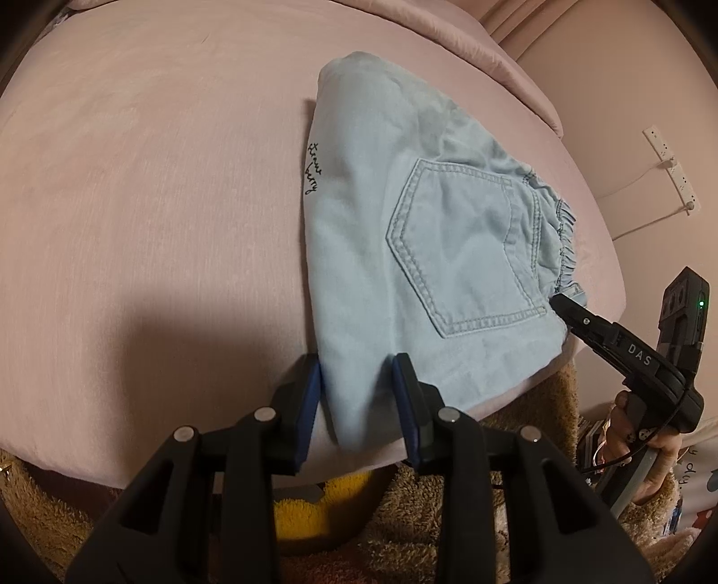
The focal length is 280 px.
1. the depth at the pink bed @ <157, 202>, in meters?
The depth is 0.097 meters.
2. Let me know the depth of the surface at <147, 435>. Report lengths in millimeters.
I'd say 74 millimeters.
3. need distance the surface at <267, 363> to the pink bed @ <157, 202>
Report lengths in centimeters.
About 9.2 centimeters.
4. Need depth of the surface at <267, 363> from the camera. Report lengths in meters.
Maybe 0.104 meters.
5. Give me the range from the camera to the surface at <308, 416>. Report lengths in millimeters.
It's roughly 85 millimeters from the lens.
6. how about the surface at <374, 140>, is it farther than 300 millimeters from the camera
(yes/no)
No.
